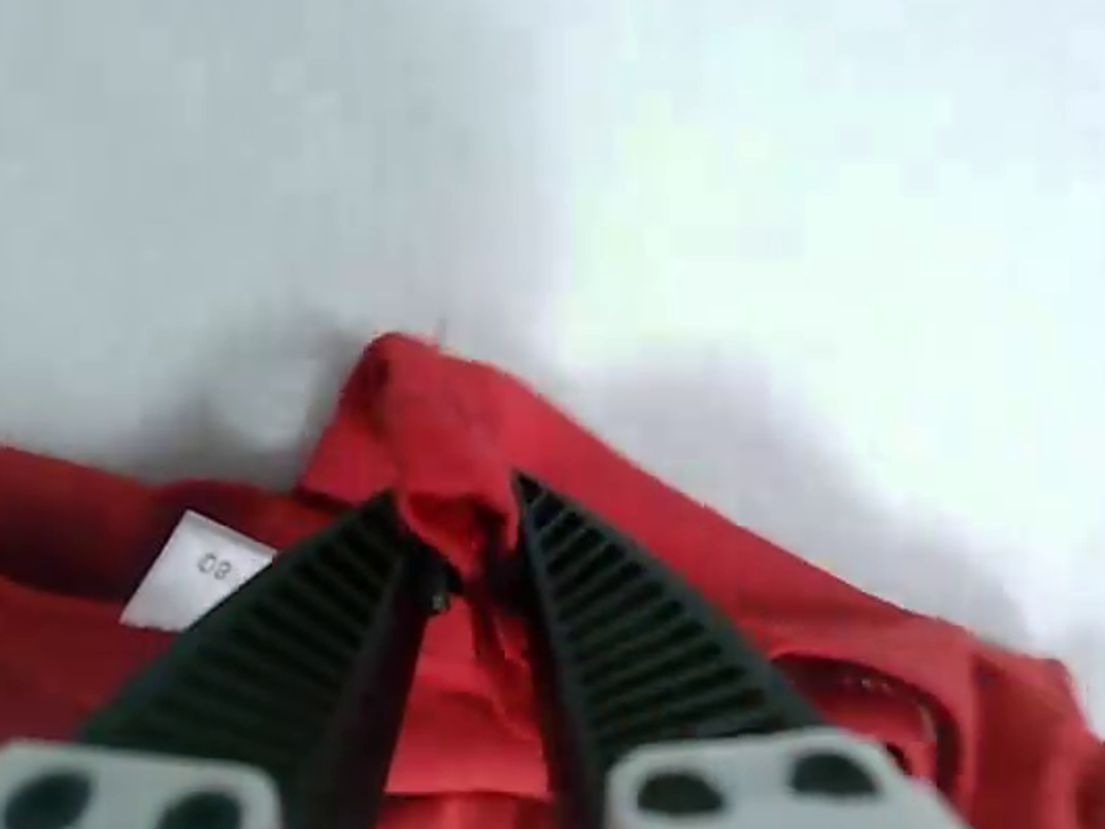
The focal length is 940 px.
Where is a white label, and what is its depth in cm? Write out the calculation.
Pixel: (200, 568)
Edge pixels: (168, 630), (232, 530)
Size in the image = √((232 − 168)² + (630 − 530)²) = 119 px
Physical size ≈ 1.7 cm
Distance from the camera = focal length × physical size ÷ size in the image = 940 × 1.7 ÷ 119 = 13.4 cm
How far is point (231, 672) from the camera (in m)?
0.091
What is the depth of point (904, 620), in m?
0.160
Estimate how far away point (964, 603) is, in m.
0.166
